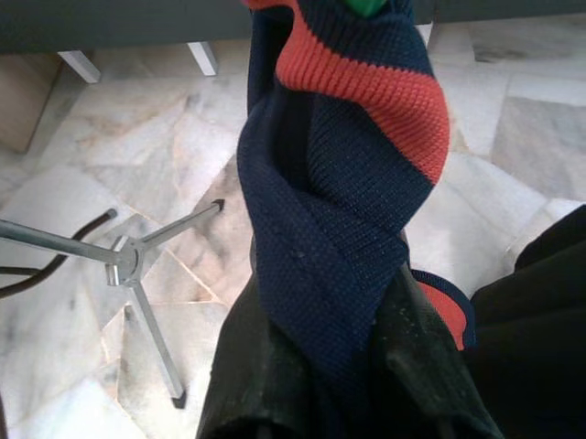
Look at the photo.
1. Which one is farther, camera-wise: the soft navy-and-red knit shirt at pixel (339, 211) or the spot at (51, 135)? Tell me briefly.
The spot at (51, 135), by depth.
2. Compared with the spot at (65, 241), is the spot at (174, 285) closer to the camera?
nope
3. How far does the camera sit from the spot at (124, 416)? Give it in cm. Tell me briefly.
Somewhere near 76 cm.
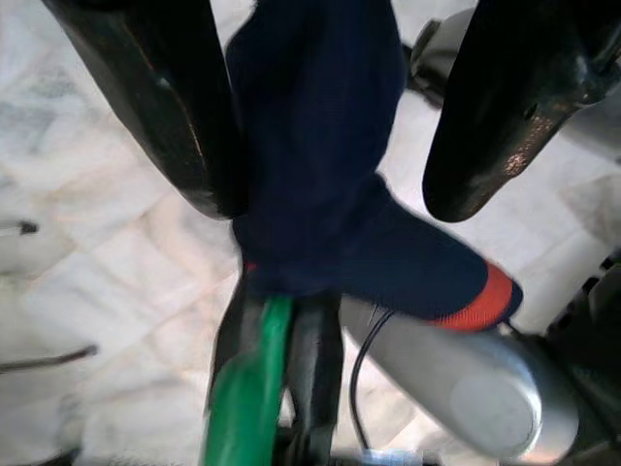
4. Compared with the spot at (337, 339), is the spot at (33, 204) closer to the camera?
nope
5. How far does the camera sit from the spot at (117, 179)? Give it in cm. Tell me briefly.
Somewhere near 86 cm.
